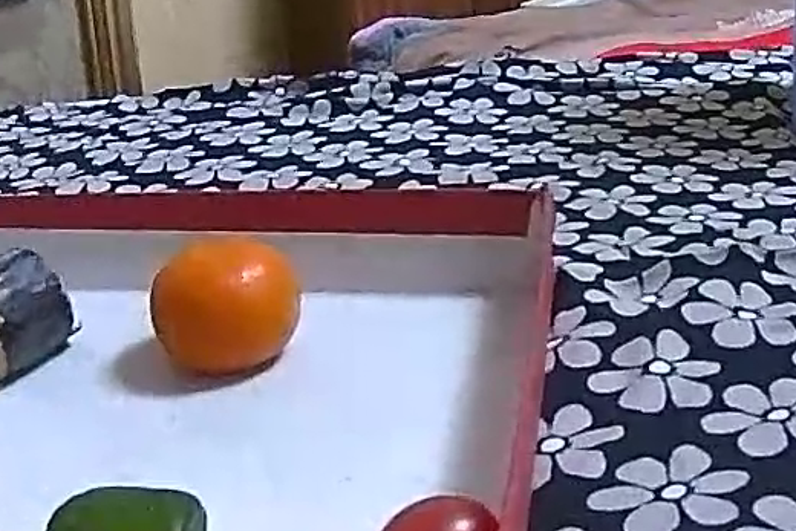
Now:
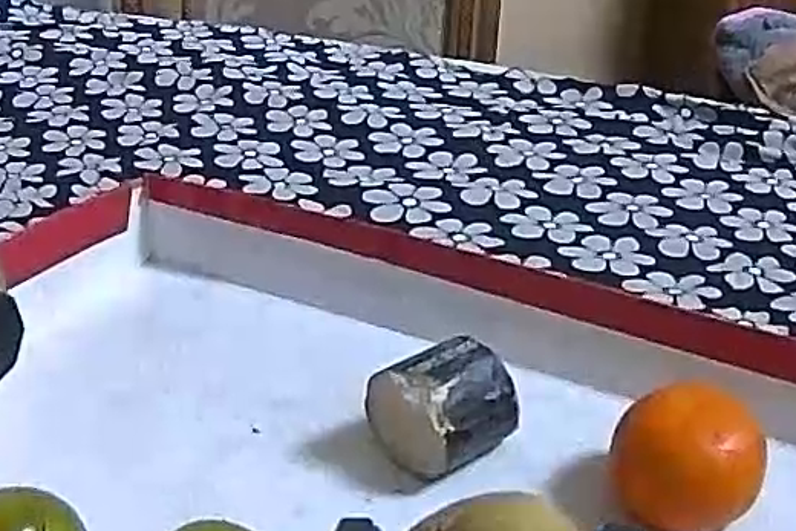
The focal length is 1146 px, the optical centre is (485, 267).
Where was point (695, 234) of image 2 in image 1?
[277, 173]
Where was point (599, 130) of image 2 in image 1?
[193, 120]
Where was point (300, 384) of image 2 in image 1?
out of view
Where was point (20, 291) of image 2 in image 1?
out of view
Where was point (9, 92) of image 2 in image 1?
out of view
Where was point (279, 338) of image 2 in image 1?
out of view
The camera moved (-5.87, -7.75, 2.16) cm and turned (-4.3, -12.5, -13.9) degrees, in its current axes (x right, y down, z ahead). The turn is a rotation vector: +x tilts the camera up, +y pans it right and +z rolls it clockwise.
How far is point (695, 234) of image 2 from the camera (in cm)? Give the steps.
Same point in image 1: (277, 173)
Lens distortion: small
With the camera's turn undone = (277, 173) rotated by (4.3, 12.5, 13.9) degrees = (565, 71)
Shift in y = 71 - 234 = -163 px
Pixels from centre = 71 - 267 = -196 px
Depth = (focal length * move down - pixels from centre * move ahead) / shift = (1146 * (-7.75) - (-196) * 2.16) / (-163) = (-8881.5 - (-423.36)) / (-163) = -8458.14 / (-163) = 51.9 cm
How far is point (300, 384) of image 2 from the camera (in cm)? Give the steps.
Same point in image 1: out of view, so can't triangulate
Depth: about 36.2 cm
